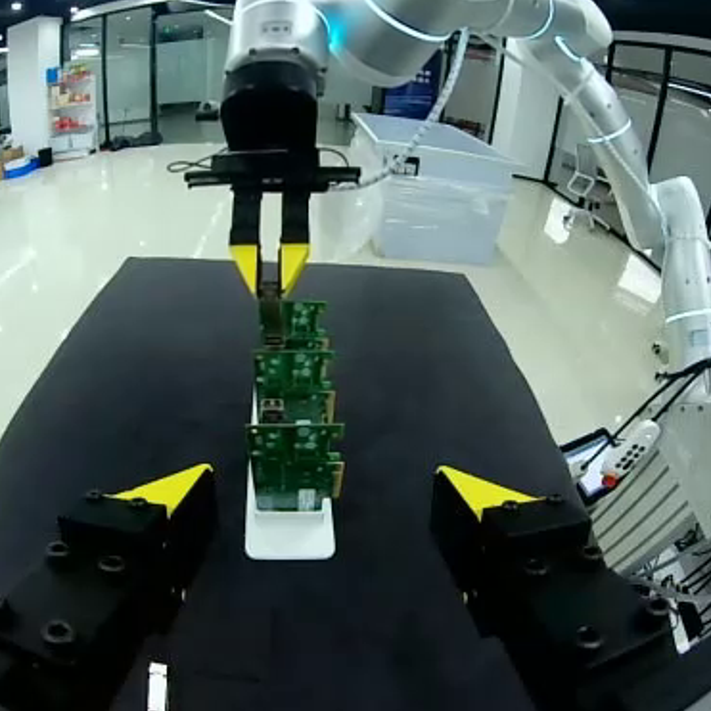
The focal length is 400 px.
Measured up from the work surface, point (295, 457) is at 0.117m.
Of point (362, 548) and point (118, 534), point (118, 534) is higher.
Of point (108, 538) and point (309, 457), point (108, 538) is higher.
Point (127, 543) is 0.285m above the work surface.
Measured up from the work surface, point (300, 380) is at 0.120m.
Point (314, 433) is 0.142m above the work surface.
